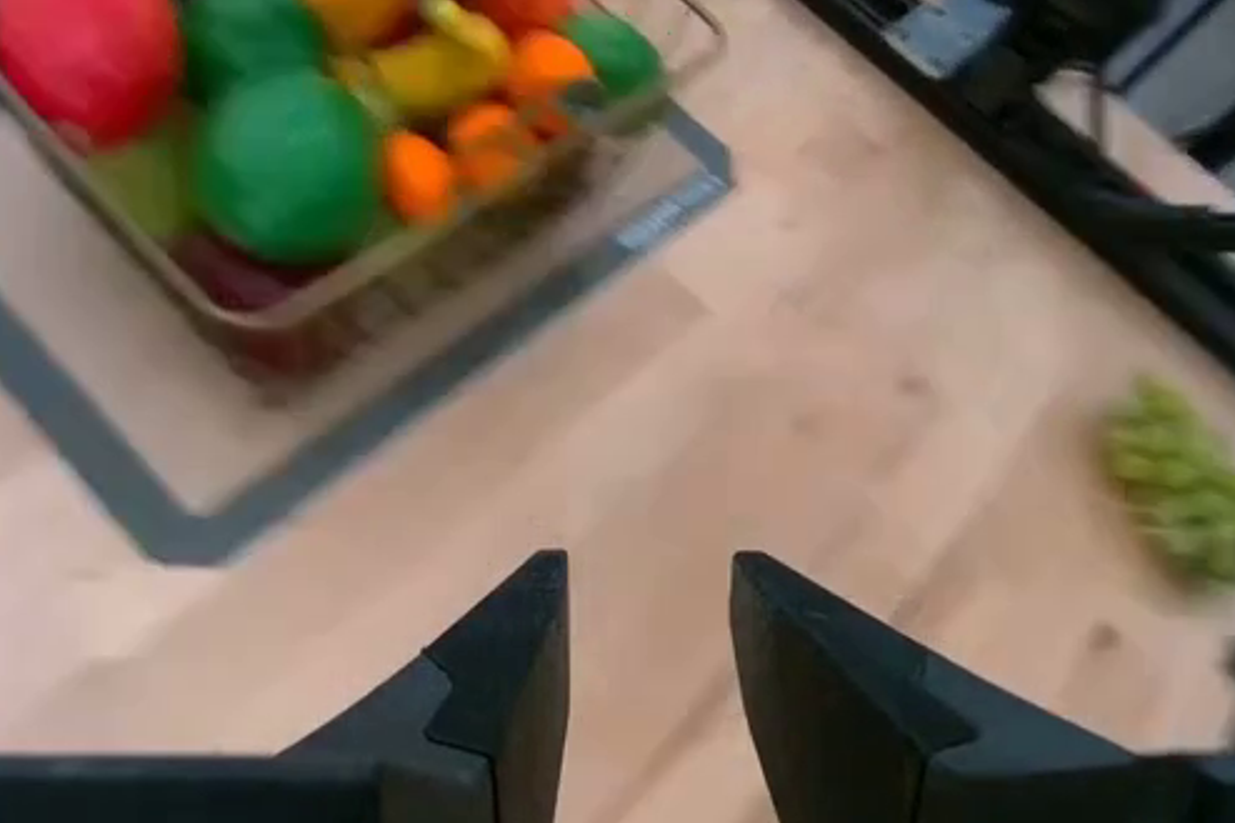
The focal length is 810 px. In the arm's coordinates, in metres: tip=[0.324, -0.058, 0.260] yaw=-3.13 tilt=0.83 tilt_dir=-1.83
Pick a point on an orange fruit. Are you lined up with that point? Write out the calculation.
Orange fruit: at (421, 171)
Where the gripper would land if lowered straight down: (425, 754)
Error right in the image ≈ -0.030 m
Error up in the image ≈ 0.224 m
Image right, in the arm's axes = (cos(yaw), sin(yaw)) = (cos(-3.13), sin(-3.13)) = (-1.000, -0.012)
Image up, in the arm's axes = (-sin(yaw), cos(yaw)) = (0.012, -1.000)
Move = error right × image right + error up × image up = -0.030 × (-1.000, -0.012) + 0.224 × (0.012, -1.000) = (0.033, -0.224) m
Target = tip + move = (0.324, -0.058) + (0.033, -0.224) = (0.357, -0.282) m
Distance to move = √(0.033² + (-0.224)²) = 0.226 m
Lined up (within 0.02 m)? 0.226 ≥ 0.02, so no
